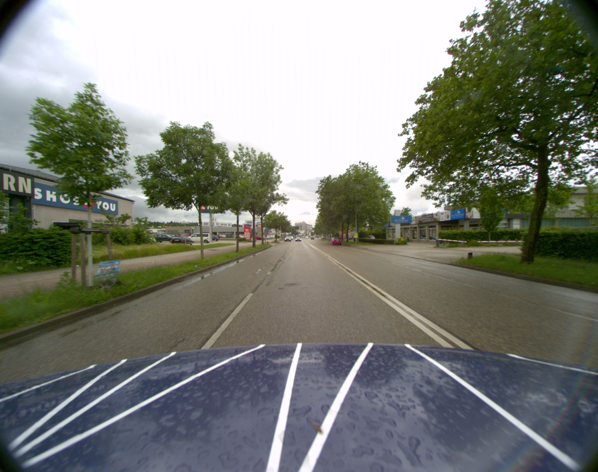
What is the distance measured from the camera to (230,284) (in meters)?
7.64

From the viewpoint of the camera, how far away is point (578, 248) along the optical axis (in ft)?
36.6

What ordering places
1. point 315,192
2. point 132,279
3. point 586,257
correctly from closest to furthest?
1. point 132,279
2. point 586,257
3. point 315,192

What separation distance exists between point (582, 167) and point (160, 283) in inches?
776

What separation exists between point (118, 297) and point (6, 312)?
68.0 inches

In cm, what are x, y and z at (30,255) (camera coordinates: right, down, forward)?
(-1153, 73, 897)

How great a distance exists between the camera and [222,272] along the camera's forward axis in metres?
10.3

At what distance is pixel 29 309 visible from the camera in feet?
14.4

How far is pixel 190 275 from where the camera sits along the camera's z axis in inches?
360

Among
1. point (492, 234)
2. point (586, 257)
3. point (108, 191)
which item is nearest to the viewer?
point (108, 191)

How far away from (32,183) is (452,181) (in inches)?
1226

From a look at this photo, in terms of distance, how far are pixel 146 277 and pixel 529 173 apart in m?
18.2

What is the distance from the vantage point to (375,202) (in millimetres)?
34762

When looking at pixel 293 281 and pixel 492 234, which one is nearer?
pixel 293 281

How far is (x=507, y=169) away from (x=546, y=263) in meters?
5.37

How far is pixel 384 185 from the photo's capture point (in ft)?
126

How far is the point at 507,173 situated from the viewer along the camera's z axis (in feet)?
40.7

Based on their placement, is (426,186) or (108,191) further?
(426,186)

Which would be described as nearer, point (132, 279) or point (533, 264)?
point (132, 279)

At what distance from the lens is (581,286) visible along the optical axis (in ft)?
21.9

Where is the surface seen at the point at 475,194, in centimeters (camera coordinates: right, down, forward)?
(1067, -268, 1281)

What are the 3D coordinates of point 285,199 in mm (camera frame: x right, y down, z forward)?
(-2365, -6154, 32872)

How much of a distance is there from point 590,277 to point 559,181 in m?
7.66
